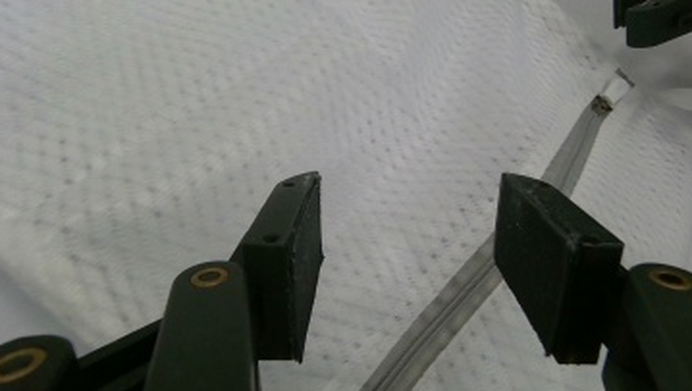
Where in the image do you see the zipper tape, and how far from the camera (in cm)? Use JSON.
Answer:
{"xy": [459, 295], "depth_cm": 15.9}

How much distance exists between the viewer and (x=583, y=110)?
22.6cm

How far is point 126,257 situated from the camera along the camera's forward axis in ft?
0.435

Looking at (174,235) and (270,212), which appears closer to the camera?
(270,212)

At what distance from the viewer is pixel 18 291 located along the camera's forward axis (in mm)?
121

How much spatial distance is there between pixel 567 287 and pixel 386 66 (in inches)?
5.88

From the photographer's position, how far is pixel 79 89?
0.152 metres

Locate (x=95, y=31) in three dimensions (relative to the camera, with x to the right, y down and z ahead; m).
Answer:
(-0.094, -0.062, 0.163)

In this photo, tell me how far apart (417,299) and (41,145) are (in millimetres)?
137

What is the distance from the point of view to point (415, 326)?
149 millimetres

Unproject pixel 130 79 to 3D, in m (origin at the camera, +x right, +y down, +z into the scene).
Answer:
(-0.079, -0.043, 0.158)

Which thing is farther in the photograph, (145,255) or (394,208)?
(394,208)

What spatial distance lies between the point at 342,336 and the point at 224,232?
0.053 meters

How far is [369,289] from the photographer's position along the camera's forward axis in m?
0.150

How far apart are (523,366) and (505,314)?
0.78 inches

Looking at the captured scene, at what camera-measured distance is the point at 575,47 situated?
0.820 ft

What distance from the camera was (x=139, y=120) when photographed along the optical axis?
5.99 inches

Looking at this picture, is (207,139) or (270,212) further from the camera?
(207,139)
